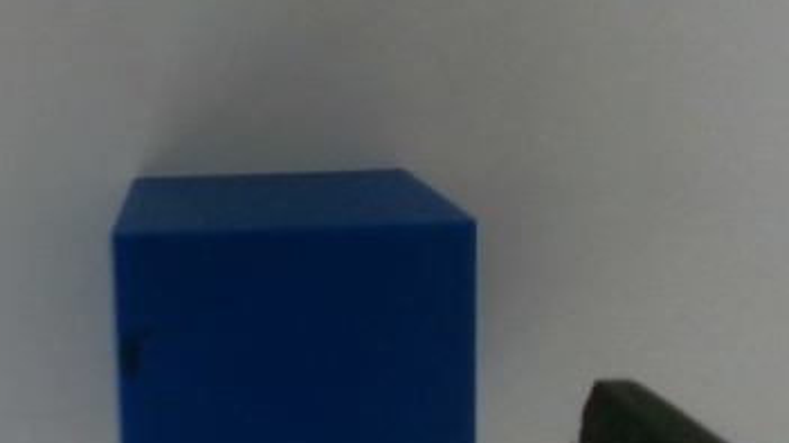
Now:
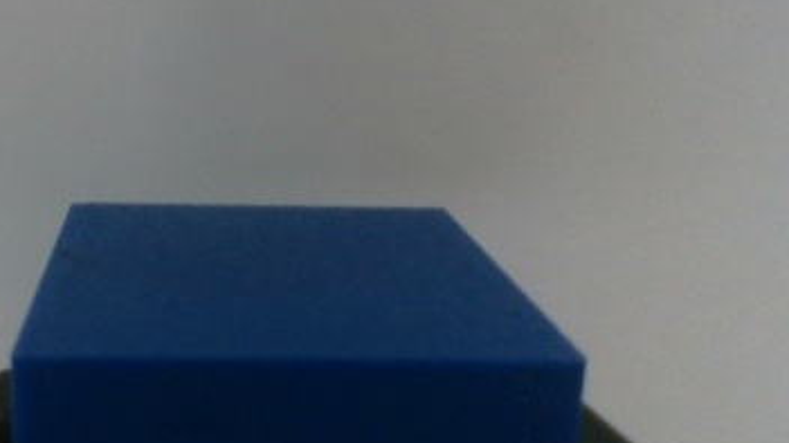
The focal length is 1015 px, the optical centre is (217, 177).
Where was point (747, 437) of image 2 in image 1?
out of view
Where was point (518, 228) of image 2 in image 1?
hidden
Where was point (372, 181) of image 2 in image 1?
hidden
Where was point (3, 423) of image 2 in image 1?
on the gripper
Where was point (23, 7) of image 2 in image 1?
out of view
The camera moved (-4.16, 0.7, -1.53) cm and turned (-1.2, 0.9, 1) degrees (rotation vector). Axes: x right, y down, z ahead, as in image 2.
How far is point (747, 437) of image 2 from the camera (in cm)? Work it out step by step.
In image 1: out of view, so can't triangulate
Depth ≈ 21.7 cm
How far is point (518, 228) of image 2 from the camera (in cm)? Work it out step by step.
In image 1: hidden, so can't triangulate
Depth ≈ 20.6 cm
